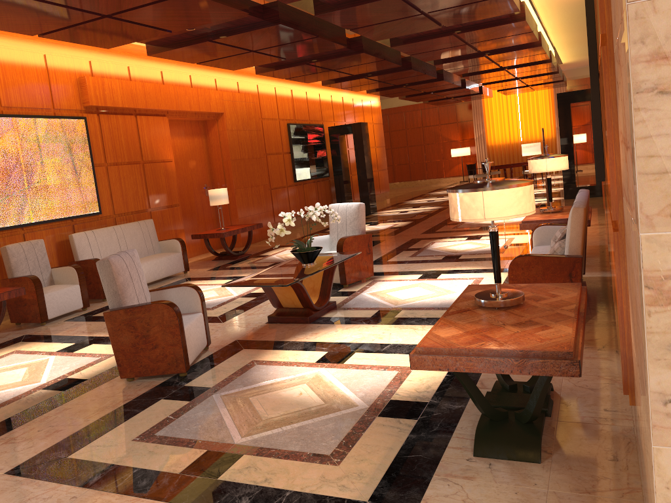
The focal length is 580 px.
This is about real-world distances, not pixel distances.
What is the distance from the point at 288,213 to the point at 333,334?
57.8 inches

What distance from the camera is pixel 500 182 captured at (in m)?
3.00

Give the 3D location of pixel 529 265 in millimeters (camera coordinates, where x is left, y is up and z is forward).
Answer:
(-1527, -293, 4562)

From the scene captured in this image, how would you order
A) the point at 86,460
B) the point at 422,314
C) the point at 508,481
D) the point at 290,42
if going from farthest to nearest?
1. the point at 290,42
2. the point at 422,314
3. the point at 86,460
4. the point at 508,481

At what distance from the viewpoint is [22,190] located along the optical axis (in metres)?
7.55

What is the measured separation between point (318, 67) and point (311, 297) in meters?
6.11

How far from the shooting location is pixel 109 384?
4456 mm

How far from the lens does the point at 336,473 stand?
280 centimetres

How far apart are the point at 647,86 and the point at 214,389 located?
11.3ft

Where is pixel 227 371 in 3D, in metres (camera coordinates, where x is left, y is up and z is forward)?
(0.83, -1.10, 4.46)

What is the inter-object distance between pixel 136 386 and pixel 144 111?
649cm

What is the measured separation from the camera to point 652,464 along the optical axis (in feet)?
5.33

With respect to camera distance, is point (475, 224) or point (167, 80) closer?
point (167, 80)

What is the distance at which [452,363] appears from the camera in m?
2.57

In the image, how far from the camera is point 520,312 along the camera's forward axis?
302 centimetres

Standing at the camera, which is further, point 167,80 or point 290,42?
point 167,80

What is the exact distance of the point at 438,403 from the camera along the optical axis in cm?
344

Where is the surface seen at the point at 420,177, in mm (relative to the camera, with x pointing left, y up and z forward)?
(-3951, 2381, 27031)

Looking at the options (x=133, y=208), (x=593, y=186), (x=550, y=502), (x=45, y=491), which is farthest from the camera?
(x=593, y=186)

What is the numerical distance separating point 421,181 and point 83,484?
2494cm

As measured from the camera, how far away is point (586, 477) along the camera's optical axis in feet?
8.30

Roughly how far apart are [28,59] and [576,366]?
7.99 metres

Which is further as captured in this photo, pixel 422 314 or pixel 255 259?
pixel 255 259
